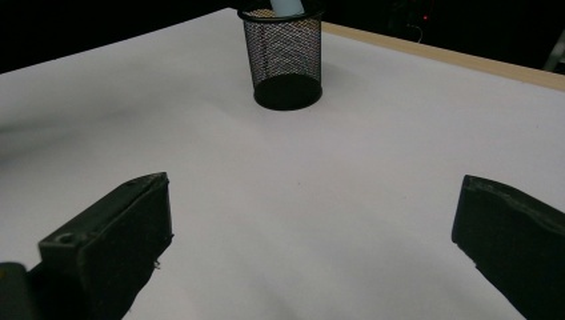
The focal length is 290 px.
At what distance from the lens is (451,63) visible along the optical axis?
1.281 feet

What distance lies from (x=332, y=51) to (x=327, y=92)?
0.407ft

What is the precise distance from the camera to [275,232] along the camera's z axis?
207 millimetres

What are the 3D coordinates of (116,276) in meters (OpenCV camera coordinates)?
(-0.036, 0.026, 0.063)

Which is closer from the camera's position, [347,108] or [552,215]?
[552,215]

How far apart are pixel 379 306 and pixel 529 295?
4.21 inches

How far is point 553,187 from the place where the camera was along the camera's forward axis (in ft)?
0.708

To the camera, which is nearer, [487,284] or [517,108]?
[487,284]

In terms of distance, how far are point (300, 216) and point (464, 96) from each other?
0.798 feet

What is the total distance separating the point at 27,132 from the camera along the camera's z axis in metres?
0.338

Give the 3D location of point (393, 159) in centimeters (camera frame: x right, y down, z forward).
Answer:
(9.7, 0.0, 25.2)

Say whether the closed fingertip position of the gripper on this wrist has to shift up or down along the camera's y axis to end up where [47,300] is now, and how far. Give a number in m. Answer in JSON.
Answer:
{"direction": "down", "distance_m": 0.020}

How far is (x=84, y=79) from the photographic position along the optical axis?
0.438m

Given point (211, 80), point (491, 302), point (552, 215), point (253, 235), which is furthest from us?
point (211, 80)

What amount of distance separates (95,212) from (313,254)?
14.9cm

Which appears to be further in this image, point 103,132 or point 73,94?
point 73,94

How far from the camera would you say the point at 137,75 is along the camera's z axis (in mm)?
434

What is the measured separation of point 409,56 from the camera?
0.407 metres

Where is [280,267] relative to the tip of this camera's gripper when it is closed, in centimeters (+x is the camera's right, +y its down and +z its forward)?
(-1.0, 6.3, 7.4)

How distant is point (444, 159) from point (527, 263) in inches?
7.85

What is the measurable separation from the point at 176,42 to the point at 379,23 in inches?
43.05

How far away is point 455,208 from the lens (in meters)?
0.208

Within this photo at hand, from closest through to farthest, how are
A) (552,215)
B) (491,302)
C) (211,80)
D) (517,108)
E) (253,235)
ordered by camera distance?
(552,215) → (491,302) → (253,235) → (517,108) → (211,80)

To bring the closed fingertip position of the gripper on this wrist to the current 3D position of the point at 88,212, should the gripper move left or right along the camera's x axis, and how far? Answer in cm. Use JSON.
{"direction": "left", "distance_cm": 5.3}

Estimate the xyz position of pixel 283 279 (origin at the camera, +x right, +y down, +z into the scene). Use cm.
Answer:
(0.1, 7.4, 18.0)

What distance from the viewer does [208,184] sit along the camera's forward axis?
0.249 m

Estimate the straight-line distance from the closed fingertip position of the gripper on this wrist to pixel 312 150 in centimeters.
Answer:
16.0
